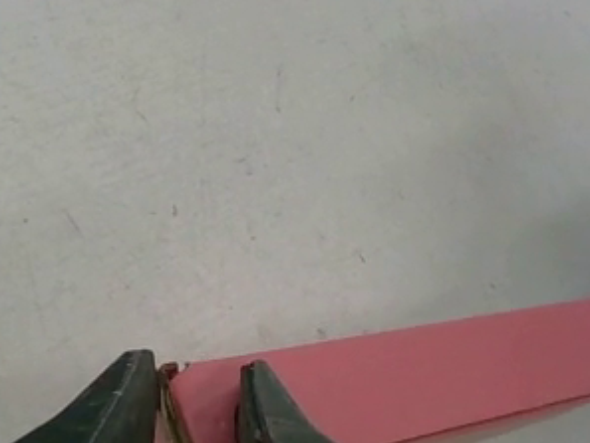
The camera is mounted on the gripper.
Operator: What's the camera's distance to the spot at pixel [442, 201] (cm)? Roughly is fine. Reply in plain English.
Robot: Depth: 32 cm.
Operator: Estimate how far from the lens the spot at pixel [32, 295] is. [cm] Roughly is fine. Reply in plain English.
Robot: The camera is 22 cm from the spot at pixel [32, 295].
Operator: what is distance between the spot at pixel [187, 428] and the spot at pixel [295, 36]
[cm] Roughly is fine. Reply in plain English.
Robot: About 23 cm, straight-line.
